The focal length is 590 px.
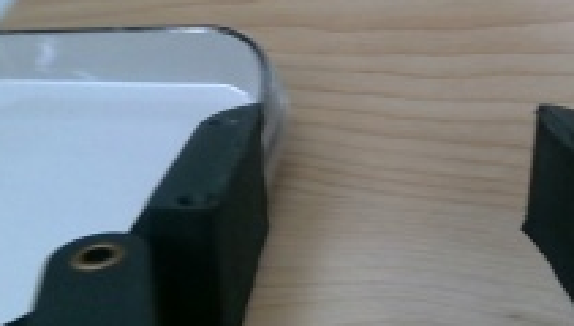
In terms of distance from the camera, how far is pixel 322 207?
166 mm

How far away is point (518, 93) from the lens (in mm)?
166

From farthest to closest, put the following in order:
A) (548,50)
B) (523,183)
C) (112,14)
1. (112,14)
2. (548,50)
3. (523,183)

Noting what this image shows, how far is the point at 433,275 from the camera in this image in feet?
0.472

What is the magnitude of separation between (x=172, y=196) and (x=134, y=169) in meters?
0.122

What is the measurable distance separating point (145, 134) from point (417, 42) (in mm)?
95

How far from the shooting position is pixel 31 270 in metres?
0.184

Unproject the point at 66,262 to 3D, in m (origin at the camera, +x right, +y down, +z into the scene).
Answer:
(-0.024, 0.011, 0.069)

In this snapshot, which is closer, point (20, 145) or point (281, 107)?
point (281, 107)

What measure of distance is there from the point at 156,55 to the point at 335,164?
75mm

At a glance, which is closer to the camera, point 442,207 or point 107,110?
point 442,207

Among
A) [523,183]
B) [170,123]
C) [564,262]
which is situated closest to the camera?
[564,262]

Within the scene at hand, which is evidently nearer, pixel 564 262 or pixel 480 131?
pixel 564 262

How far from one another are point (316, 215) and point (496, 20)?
0.289 ft

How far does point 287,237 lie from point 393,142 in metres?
0.041

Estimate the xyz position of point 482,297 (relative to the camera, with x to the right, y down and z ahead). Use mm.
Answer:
(46, 31, 137)

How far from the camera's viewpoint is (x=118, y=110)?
0.692 feet

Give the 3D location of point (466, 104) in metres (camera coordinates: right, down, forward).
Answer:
(0.053, -0.017, 0.170)

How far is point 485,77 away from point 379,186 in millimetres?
48

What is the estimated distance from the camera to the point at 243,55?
0.186 m

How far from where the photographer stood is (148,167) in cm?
19.1

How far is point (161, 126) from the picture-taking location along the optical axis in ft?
0.653

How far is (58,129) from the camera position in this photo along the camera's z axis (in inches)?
8.50
